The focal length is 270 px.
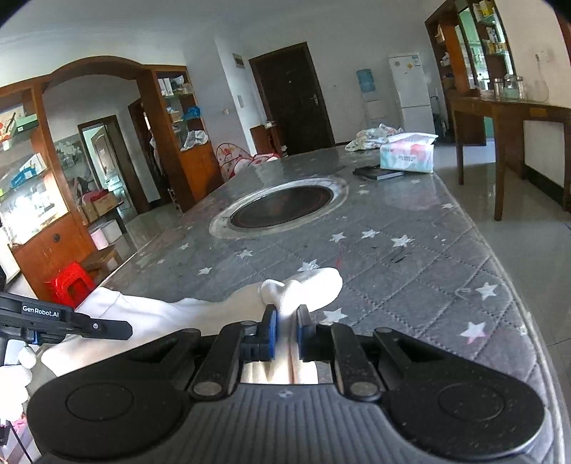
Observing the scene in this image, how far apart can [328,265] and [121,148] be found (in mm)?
5197

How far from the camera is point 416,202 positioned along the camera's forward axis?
0.401m

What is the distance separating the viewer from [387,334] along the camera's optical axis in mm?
80

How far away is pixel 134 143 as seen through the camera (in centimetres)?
405.7

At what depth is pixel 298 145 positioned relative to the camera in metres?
4.451

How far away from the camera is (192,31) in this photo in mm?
2876

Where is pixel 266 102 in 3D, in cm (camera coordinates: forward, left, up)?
(416.0, 32.4, 253.8)

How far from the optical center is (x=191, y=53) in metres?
3.075

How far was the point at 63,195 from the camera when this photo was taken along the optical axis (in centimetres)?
159.7

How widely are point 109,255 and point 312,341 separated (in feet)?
7.190

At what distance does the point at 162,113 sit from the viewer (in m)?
2.873

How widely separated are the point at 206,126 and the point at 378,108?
8.952 feet

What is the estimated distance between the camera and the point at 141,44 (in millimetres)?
2304

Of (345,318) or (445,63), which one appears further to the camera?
(445,63)

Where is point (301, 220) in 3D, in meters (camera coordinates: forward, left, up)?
(0.468, -0.028, 0.046)

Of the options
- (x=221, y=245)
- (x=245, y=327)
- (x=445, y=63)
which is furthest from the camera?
(x=445, y=63)

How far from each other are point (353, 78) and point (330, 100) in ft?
1.878

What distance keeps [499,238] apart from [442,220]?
1372mm

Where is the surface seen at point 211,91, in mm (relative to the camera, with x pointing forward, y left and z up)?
(3373, 1105, 2319)

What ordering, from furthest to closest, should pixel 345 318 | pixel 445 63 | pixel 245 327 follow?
pixel 445 63 → pixel 345 318 → pixel 245 327

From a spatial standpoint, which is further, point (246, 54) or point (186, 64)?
point (246, 54)

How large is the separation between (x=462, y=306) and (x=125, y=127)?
17.685 ft

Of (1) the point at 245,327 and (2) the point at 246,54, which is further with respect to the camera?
(2) the point at 246,54
